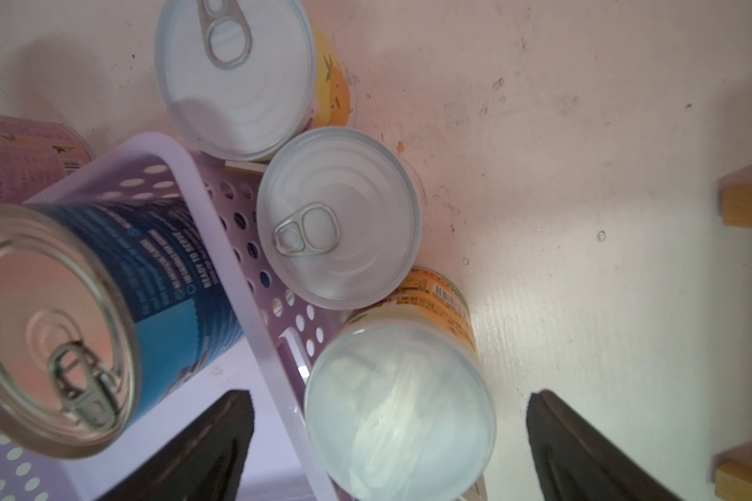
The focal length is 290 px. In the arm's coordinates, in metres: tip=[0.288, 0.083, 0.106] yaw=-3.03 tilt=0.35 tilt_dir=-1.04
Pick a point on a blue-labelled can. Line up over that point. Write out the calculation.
Blue-labelled can: pixel (117, 317)
Where the gripper would land: (402, 382)
Gap right in the picture ≈ -0.090 m
Gap up in the picture ≈ 0.028 m
Picture right, in the arm's axes = (cos(yaw), sin(yaw)) = (cos(-3.03), sin(-3.03)) = (-0.994, -0.111)
Picture up, in the arm's axes = (-sin(yaw), cos(yaw)) = (0.111, -0.994)
Move = gap right × picture right + gap up × picture up = -0.090 × (-0.994, -0.111) + 0.028 × (0.111, -0.994) = (0.093, -0.018) m
Target = tip + move = (0.288, 0.083) + (0.093, -0.018) = (0.381, 0.065) m
Length of the move = √(0.093² + (-0.018)²) = 0.095 m
Lined up already (within 0.02 m)? 0.095 ≥ 0.02, so no
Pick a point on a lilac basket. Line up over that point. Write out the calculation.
Lilac basket: pixel (149, 168)
Where the gripper would land: (402, 382)
Gap right in the picture ≈ -0.115 m
Gap up in the picture ≈ 0.076 m
Picture right, in the arm's axes = (cos(yaw), sin(yaw)) = (cos(-3.03), sin(-3.03)) = (-0.994, -0.111)
Picture up, in the arm's axes = (-sin(yaw), cos(yaw)) = (0.111, -0.994)
Move = gap right × picture right + gap up × picture up = -0.115 × (-0.994, -0.111) + 0.076 × (0.111, -0.994) = (0.123, -0.063) m
Target = tip + move = (0.288, 0.083) + (0.123, -0.063) = (0.411, 0.020) m
Length of the move = √(0.123² + (-0.063)²) = 0.138 m
Lined up already (within 0.02 m)? 0.138 ≥ 0.02, so no
